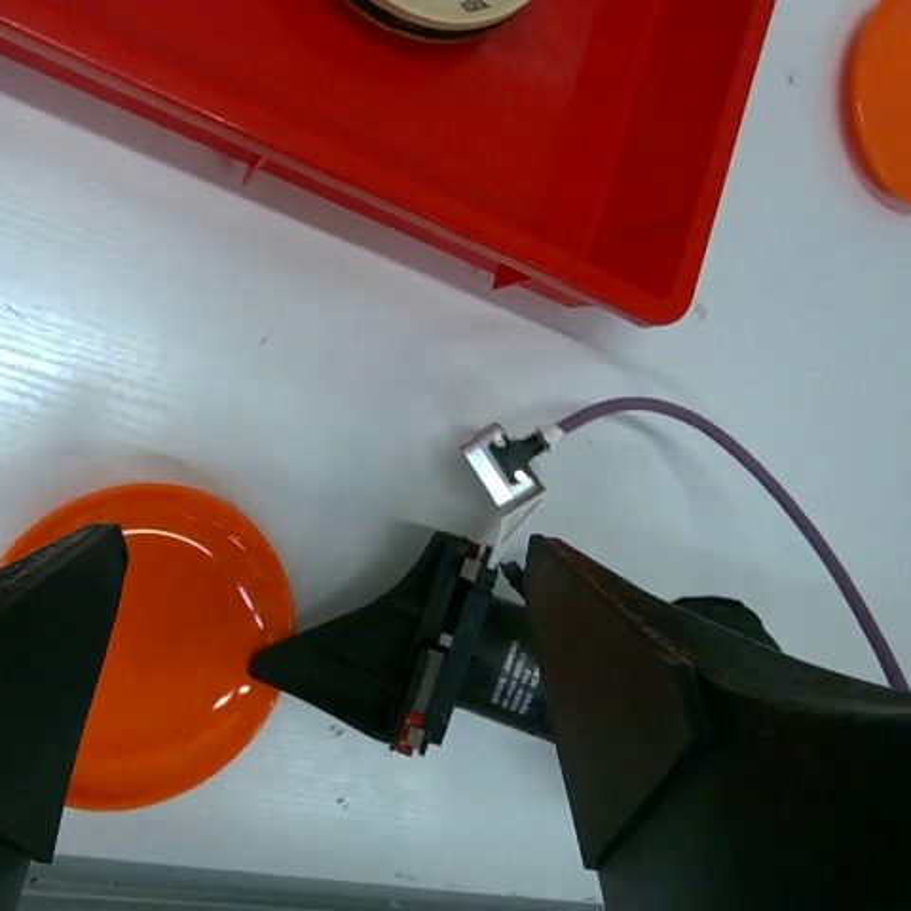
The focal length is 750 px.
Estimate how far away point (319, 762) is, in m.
0.40
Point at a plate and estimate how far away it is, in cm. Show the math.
Location: (179, 706)
Edge pixels: (120, 487), (202, 782)
Span in the image = sqrt((202 - 120)^2 + (782 - 487)^2) = 306 px
Physical span ≈ 15.1 cm
Depth = focal length * physical span / span in the image = 750 * 15.1 / 306 = 37.0 cm
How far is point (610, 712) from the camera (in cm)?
10.0
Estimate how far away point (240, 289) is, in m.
0.37
